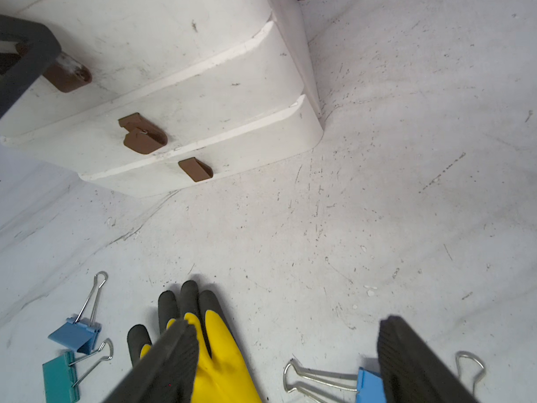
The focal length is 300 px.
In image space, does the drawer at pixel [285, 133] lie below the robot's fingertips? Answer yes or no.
no
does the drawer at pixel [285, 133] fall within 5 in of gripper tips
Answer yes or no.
no
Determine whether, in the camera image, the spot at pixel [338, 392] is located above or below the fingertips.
below
